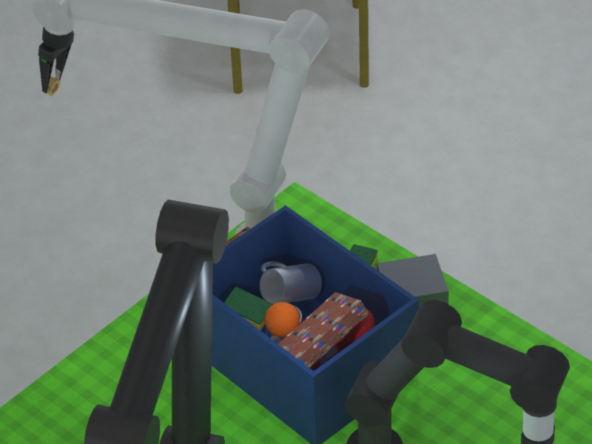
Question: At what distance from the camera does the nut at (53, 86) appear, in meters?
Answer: About 4.8 m

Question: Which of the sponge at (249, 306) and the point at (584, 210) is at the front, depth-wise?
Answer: The sponge at (249, 306)

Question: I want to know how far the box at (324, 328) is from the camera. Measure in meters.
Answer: About 4.4 m

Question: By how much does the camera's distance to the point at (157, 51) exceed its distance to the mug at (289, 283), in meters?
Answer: About 2.1 m

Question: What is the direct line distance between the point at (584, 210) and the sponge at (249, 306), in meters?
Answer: About 1.8 m

